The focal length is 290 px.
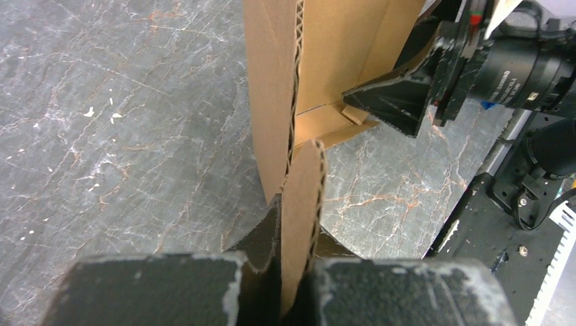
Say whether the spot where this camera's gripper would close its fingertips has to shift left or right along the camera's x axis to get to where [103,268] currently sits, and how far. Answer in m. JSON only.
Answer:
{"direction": "left", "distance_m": 0.019}

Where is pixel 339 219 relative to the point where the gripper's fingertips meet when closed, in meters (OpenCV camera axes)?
(0.051, 0.039, 0.153)

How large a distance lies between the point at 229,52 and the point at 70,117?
17.5 cm

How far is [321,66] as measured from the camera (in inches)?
10.87

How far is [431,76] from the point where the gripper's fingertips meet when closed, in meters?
0.15

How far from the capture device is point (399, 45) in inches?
10.71

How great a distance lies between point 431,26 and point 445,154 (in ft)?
0.52

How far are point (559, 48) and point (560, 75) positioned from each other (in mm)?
18

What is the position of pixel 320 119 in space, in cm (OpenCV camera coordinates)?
(3.0, -4.9, 32.1)

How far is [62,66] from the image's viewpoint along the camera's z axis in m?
0.30

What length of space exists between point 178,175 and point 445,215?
289mm

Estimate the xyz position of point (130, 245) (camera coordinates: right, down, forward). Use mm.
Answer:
(-145, 73, 260)

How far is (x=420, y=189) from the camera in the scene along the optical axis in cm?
33.0

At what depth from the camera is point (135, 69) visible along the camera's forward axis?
0.31 m

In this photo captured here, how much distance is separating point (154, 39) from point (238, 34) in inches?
3.73

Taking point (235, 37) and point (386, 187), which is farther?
point (235, 37)

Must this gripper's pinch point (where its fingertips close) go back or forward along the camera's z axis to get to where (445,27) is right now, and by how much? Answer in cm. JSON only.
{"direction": "forward", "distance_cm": 3.9}

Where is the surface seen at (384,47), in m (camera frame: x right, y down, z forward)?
(0.088, -0.111, 0.279)

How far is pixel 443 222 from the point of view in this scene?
0.32 m

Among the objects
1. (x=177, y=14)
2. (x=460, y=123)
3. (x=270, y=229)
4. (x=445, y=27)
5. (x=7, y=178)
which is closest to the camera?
(x=270, y=229)

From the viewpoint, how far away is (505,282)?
31.1cm

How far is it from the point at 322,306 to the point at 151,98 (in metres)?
0.32

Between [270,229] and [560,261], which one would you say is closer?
[270,229]

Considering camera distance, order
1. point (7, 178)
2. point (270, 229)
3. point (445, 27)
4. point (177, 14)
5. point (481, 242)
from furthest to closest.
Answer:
point (177, 14), point (481, 242), point (7, 178), point (445, 27), point (270, 229)

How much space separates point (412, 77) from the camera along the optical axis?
22.1 cm

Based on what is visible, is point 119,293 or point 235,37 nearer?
point 119,293

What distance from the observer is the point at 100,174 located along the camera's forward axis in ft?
0.90
